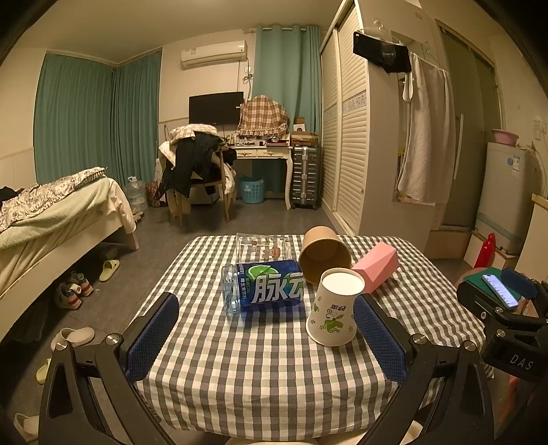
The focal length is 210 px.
the surface at column 375, row 116 vs the surface at column 267, row 166 nearer camera: The surface at column 375, row 116.
estimated depth of the surface at column 185, row 137: 4.5ft.
depth order the surface at column 271, row 94 vs the surface at column 257, row 364 - farther: The surface at column 271, row 94.
